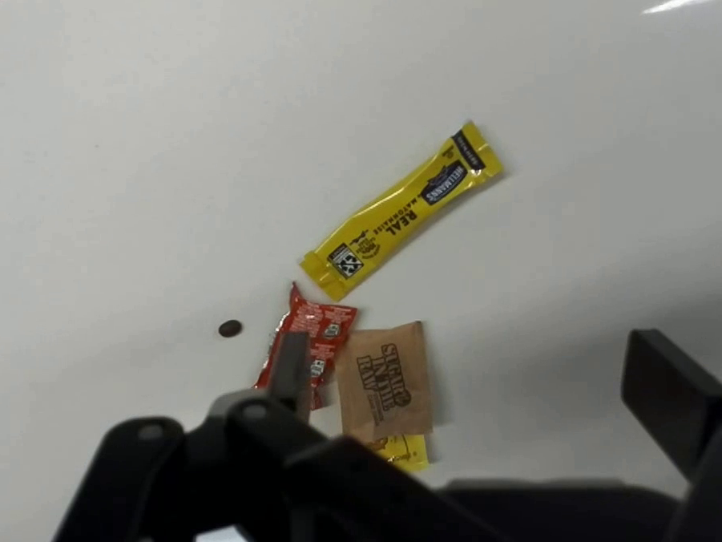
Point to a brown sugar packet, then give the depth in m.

(385, 381), 0.308 m

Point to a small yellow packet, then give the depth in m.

(409, 453), 0.325 m

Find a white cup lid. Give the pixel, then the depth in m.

no white cup lid visible

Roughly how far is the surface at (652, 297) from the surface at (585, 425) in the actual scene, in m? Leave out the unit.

0.084

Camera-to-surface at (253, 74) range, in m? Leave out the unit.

0.266

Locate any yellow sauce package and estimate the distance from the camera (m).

(402, 213), 0.281 m

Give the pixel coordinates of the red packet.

(324, 324)

